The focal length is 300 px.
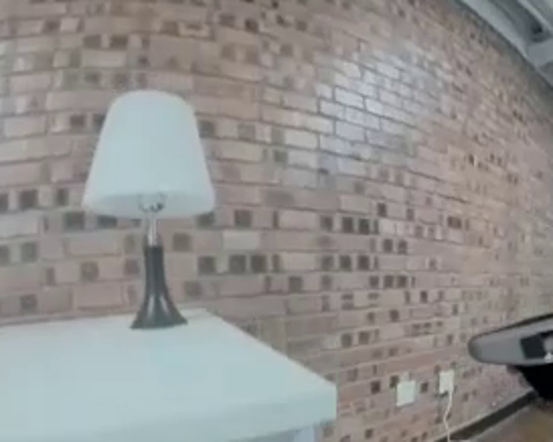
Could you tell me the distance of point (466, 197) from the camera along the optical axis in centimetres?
126.0

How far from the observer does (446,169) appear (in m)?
1.223

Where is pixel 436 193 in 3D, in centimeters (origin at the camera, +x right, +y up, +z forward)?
(62.7, 13.7, 117.3)

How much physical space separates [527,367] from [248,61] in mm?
983

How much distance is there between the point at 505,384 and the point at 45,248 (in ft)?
6.885

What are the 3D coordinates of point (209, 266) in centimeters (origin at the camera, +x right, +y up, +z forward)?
(-17.2, -11.2, 77.6)

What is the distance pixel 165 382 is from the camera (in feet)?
0.662

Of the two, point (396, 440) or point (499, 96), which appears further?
point (499, 96)

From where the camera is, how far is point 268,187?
87.9cm

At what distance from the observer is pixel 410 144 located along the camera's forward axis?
3.759 ft

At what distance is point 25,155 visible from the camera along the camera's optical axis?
0.653 metres

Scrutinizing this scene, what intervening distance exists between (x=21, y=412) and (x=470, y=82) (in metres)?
1.907

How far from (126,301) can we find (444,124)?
1.360m

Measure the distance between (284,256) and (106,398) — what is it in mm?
709

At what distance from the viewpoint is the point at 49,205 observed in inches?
25.85

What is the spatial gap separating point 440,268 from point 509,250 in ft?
2.044

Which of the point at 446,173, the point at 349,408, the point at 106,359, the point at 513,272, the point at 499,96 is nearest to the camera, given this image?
the point at 106,359

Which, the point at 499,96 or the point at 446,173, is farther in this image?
the point at 499,96

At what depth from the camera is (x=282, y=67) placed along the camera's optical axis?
3.180 ft

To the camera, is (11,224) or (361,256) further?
(361,256)

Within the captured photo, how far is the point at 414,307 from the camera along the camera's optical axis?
40.83 inches

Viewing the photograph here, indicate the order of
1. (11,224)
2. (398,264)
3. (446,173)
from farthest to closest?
(446,173) → (398,264) → (11,224)

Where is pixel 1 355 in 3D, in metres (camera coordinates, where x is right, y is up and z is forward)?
(-0.362, -0.141, 0.291)
